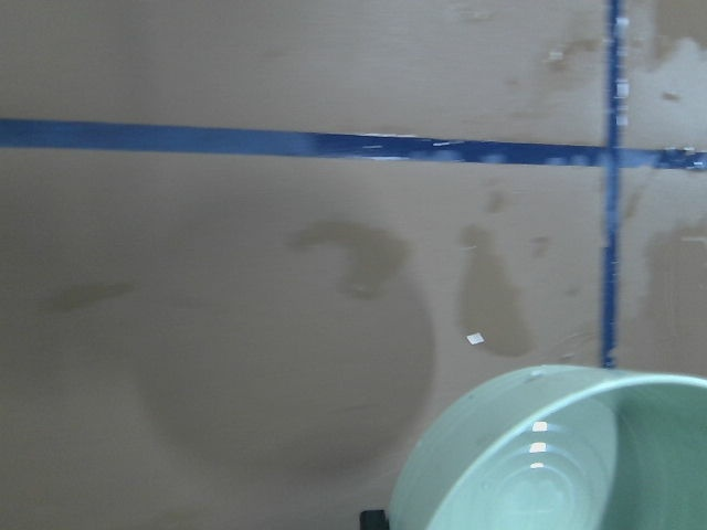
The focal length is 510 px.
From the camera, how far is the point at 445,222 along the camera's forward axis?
23.0 cm

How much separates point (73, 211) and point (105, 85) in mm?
46

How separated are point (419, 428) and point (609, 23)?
219mm

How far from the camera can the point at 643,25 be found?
0.263m

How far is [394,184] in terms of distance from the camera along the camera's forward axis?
22.0cm

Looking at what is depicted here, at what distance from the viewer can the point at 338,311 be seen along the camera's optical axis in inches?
8.44

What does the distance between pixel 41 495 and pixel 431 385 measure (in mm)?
156

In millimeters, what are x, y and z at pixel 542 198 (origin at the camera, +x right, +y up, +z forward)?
(91, 34, 247)

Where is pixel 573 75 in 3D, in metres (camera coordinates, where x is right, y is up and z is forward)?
(0.107, 0.093, 0.249)

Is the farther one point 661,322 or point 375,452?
point 661,322

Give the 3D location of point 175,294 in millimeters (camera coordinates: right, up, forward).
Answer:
(-67, -10, 192)

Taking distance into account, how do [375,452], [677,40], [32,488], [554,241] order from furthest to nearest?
[677,40]
[554,241]
[375,452]
[32,488]

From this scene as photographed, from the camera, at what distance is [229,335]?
0.655ft

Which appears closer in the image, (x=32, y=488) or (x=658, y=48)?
(x=32, y=488)

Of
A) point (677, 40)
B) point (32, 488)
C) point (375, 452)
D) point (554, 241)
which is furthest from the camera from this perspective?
point (677, 40)

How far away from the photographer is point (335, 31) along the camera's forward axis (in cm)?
20.8

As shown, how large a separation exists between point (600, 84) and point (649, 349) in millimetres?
141

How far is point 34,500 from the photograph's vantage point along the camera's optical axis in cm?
18.0

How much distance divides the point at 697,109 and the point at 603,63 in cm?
6.9

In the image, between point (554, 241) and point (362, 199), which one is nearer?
point (362, 199)

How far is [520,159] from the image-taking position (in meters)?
0.241

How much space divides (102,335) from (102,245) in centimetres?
3.2

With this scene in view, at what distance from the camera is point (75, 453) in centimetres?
18.3
